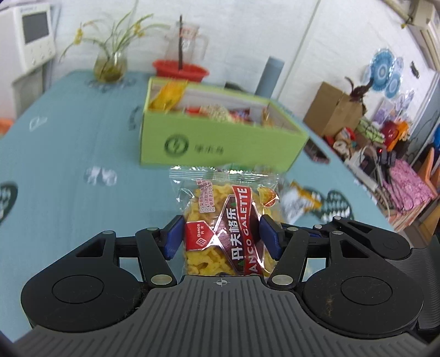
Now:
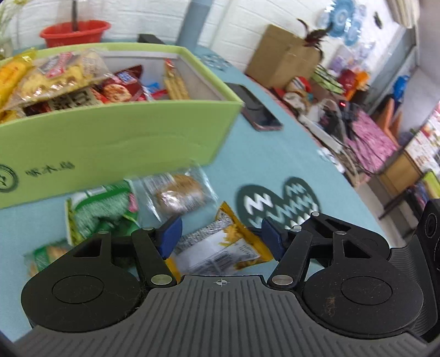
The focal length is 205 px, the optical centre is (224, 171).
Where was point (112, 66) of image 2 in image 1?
[228, 106]
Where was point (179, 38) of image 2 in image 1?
[257, 89]
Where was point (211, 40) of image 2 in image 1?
[279, 93]
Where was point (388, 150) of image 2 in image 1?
[424, 196]
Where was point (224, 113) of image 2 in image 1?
[299, 140]
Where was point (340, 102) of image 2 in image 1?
[378, 149]
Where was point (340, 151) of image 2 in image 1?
[375, 189]
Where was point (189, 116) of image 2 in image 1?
[284, 139]
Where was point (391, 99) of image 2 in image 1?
[432, 149]
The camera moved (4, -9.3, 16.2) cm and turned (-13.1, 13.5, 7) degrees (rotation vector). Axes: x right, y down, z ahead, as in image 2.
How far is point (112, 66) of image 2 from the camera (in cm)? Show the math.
In image 1: (228, 106)
Lens distortion: too large to triangulate
Depth by eye ≈ 21.9 cm
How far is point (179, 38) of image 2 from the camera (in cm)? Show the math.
In image 1: (257, 89)
Lens distortion: too large to triangulate
Depth by eye ≈ 43.9 cm
